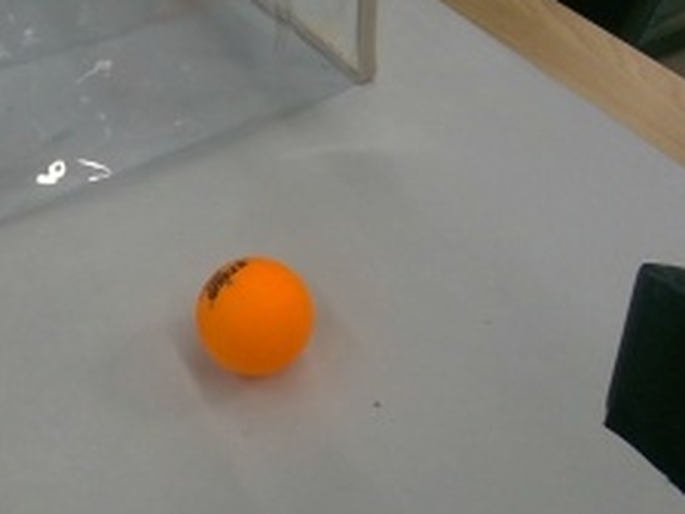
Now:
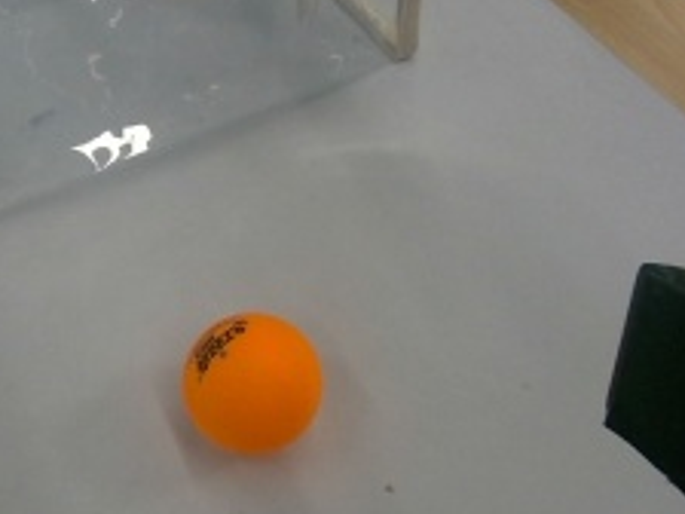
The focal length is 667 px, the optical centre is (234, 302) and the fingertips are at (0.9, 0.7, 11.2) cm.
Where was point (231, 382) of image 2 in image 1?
[237, 306]
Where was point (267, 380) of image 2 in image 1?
[267, 305]
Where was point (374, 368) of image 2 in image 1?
[357, 314]
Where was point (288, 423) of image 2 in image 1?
[286, 342]
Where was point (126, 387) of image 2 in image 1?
[144, 337]
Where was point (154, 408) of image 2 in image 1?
[169, 350]
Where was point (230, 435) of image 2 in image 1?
[235, 353]
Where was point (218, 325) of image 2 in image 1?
[224, 265]
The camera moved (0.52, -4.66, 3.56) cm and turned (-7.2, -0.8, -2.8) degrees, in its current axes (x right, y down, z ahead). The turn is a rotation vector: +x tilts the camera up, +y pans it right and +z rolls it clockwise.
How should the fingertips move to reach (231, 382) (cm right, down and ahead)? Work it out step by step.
In image 1: (237, 306)
Lens distortion: small
Corrected for the turn = (237, 306) rotated by (7.2, 0.8, 2.8) degrees = (248, 222)
Disparity in y = 222 - 382 = -160 px
Pixels from centre = 222 - 302 = -80 px
Depth = (focal length · move down - pixels from centre · move ahead) / disparity = (667 · (-4.66) - (-80) · 3.56) / (-160) = (-3108.22 - (-284.8)) / (-160) = -2823.42 / (-160) = 17.6 cm
Right of the camera = (x - centre x) · depth / focal length = (231 - 234) · 17.6 / 667 = -0.1 cm
Down from the camera = (y - centre y) · depth / focal length = (382 - 302) · 17.6 / 667 = 2.1 cm
From the fingertips = (right, down, depth) - fingertips = (-0.1, 2.1, 17.6) - (0.9, 0.7, 11.2) = (-1.0, 1.4, 6.4) cm
Between the fingers? no
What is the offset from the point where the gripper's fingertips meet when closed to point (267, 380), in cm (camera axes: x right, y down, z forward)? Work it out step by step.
In image 1: (267, 305)
Lens distortion: small
Corrected for the turn = (267, 305) rotated by (7.2, 0.8, 2.8) degrees = (278, 223)
Disparity in y = 223 - 380 = -157 px
Pixels from centre = 223 - 302 = -79 px
Depth = (focal length · move down - pixels from centre · move ahead) / disparity = (667 · (-4.66) - (-79) · 3.56) / (-157) = (-3108.22 - (-281.24)) / (-157) = -2826.98 / (-157) = 18.0 cm
Right of the camera = (x - centre x) · depth / focal length = (267 - 234) · 18.0 / 667 = 0.9 cm
Down from the camera = (y - centre y) · depth / focal length = (380 - 302) · 18.0 / 667 = 2.1 cm
From the fingertips = (right, down, depth) - fingertips = (0.9, 2.1, 18.0) - (0.9, 0.7, 11.2) = (0.0, 1.4, 6.8) cm
Between the fingers? no
